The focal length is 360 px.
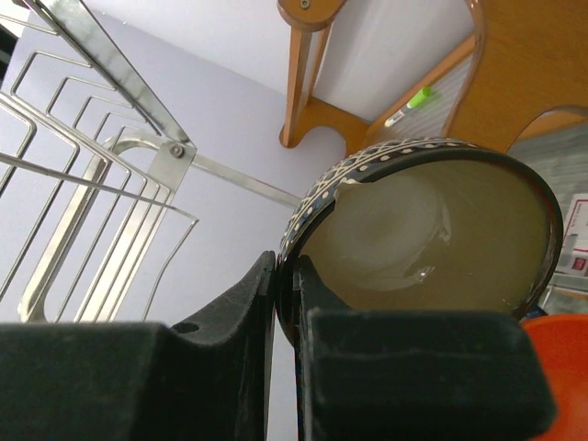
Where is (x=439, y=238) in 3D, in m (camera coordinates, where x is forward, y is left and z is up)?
(0.168, -0.064, -0.010)

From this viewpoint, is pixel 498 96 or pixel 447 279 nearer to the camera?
pixel 447 279

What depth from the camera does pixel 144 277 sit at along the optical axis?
745 millimetres

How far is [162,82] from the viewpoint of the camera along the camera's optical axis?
72.5 cm

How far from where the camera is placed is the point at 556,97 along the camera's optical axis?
0.231 metres

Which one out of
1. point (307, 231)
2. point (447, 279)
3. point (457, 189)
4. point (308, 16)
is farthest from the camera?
point (308, 16)

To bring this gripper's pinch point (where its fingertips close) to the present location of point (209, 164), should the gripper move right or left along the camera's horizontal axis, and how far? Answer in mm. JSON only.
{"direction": "left", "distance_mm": 87}

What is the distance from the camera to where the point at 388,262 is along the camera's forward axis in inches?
6.74

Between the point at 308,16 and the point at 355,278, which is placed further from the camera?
the point at 308,16

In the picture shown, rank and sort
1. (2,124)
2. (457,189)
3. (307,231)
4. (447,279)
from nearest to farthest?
1. (307,231)
2. (457,189)
3. (447,279)
4. (2,124)

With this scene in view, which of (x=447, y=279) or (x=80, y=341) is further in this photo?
(x=447, y=279)

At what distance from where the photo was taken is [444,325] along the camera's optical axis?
3.4 centimetres

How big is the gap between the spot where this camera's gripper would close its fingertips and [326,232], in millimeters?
18

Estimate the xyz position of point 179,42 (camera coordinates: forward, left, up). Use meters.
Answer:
(0.702, 0.238, 0.343)

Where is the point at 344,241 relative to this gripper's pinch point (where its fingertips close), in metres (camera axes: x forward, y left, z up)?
(0.011, -0.022, 0.007)

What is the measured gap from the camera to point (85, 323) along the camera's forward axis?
3.4 cm

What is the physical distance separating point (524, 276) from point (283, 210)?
0.605 metres

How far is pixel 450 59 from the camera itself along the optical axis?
1.170ft

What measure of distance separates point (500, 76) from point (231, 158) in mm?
577

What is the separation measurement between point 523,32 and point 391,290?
191 mm

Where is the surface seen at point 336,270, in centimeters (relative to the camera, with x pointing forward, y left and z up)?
(16.3, -1.6, -2.4)

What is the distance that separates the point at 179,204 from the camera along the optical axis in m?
0.739

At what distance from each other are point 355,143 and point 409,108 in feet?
0.898

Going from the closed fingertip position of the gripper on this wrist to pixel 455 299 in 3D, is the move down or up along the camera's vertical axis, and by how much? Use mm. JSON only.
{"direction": "down", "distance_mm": 22}

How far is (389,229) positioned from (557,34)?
7.33 inches

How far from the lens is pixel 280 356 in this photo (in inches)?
30.19

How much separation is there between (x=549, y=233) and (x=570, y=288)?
0.679ft
